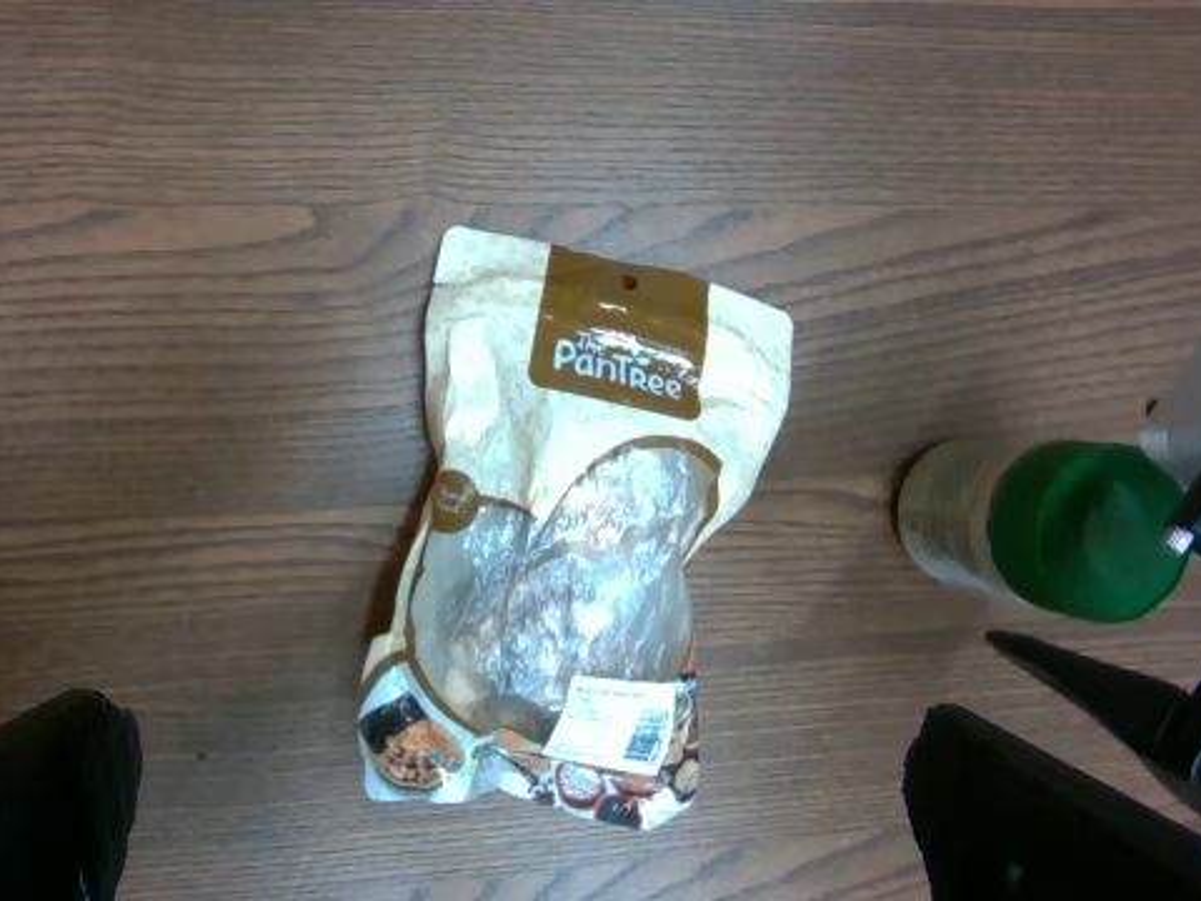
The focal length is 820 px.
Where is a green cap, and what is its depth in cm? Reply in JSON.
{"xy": [1089, 499], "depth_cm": 27.8}
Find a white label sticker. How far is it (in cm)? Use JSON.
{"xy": [616, 724], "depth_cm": 31.4}
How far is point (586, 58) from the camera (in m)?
0.342
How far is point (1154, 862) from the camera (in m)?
0.061
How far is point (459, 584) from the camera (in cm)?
30.5
